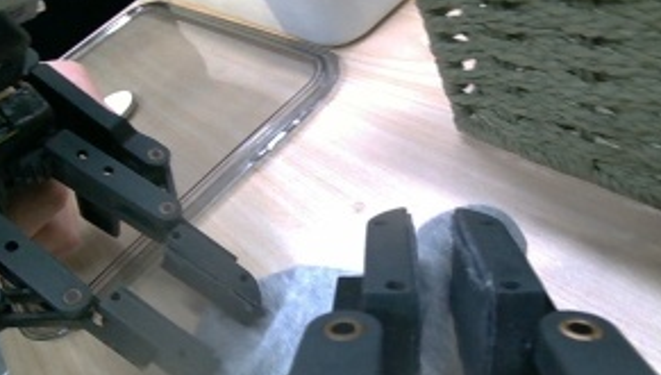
How much more remote from the camera is the point at 116,248 than the point at 650,219?
Options: 110 mm | 195 mm | 346 mm | 62 mm
Answer: 110 mm
How much more remote from the camera is the point at 269,178 than the point at 582,169?
Options: 82 mm | 44 mm
Answer: 82 mm
How much more remote from the camera is the point at 196,48 than the point at 348,78?
Options: 48 mm | 103 mm
Answer: 103 mm
Given 700 mm, is the point at 260,96 nearer the camera than that?
Options: No | Yes
Answer: Yes
Taking depth into account, what's the distance between the point at 348,78 and the point at 260,96?
Options: 90 mm | 54 mm | 33 mm
Answer: 54 mm
Say how far the point at 650,219 is from the point at 582,169.
Options: 58 mm | 27 mm | 12 mm
Answer: 27 mm
